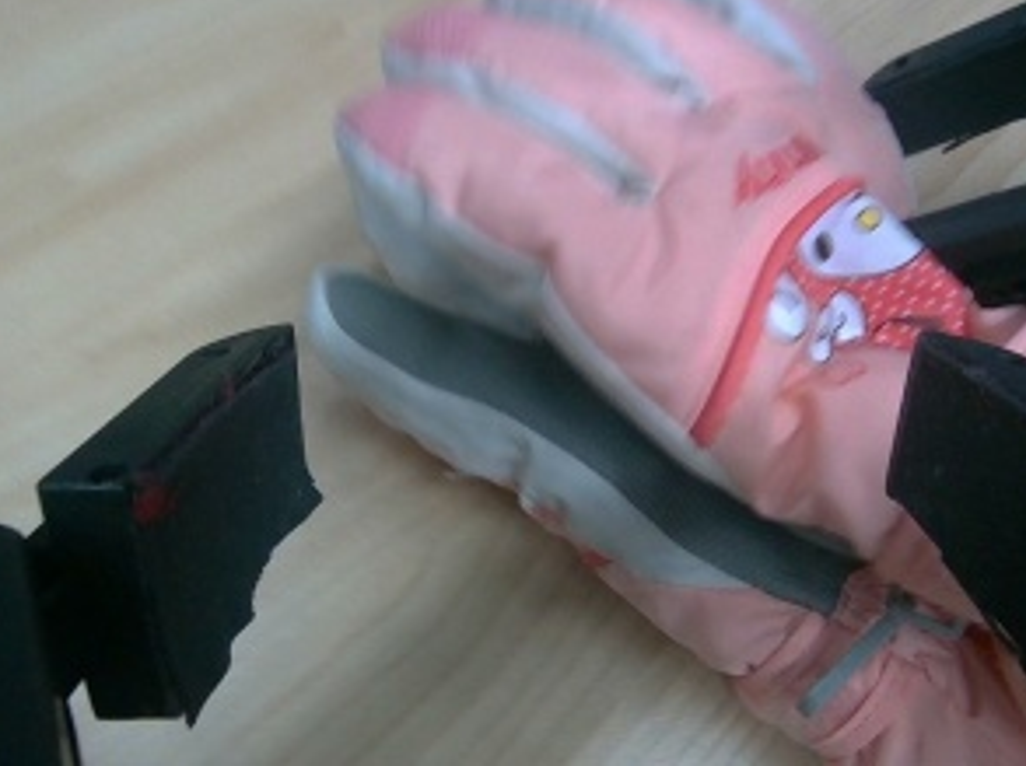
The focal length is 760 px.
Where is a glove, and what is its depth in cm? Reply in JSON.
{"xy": [625, 162], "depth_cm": 12.7}
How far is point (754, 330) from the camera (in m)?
0.117
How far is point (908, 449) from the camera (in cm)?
9.0
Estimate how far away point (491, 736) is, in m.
0.157
